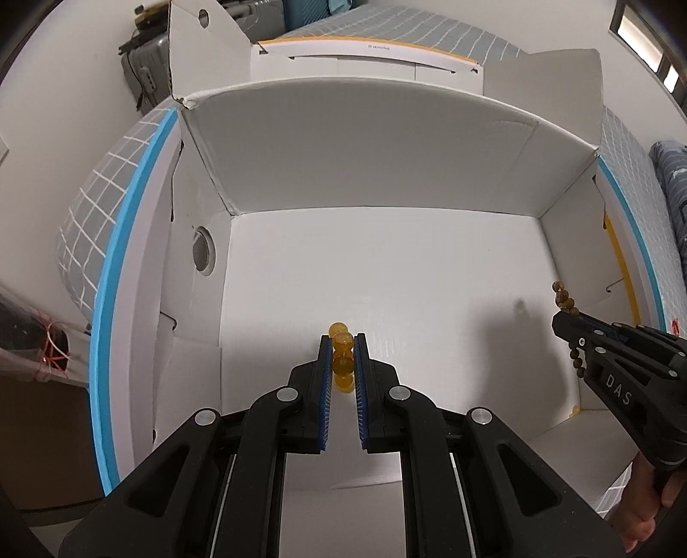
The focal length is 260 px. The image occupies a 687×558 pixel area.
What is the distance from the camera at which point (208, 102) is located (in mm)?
110

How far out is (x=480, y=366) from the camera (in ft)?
0.579

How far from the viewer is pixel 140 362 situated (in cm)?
8.0

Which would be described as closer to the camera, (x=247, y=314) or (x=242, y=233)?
(x=247, y=314)

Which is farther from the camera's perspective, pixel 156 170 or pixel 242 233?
pixel 242 233

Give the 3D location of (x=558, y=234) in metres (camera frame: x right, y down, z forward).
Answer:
(0.232, -0.051, 0.208)

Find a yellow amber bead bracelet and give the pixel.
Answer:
(342,361)

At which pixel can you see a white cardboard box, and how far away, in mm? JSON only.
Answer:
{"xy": [387, 142], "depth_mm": 156}

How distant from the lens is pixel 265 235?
208mm

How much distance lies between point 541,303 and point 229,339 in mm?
273

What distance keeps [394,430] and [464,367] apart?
137mm

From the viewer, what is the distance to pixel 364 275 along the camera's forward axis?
0.654ft

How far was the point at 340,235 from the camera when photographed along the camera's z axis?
210 mm

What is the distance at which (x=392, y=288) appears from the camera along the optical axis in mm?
197

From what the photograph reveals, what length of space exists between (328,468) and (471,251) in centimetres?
20.8

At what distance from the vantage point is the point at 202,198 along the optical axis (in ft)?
0.508

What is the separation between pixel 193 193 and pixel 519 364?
0.275 meters

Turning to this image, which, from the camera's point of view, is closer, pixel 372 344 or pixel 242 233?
pixel 372 344

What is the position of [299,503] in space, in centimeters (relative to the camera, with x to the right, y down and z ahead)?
(-3.0, 15.8, 13.7)
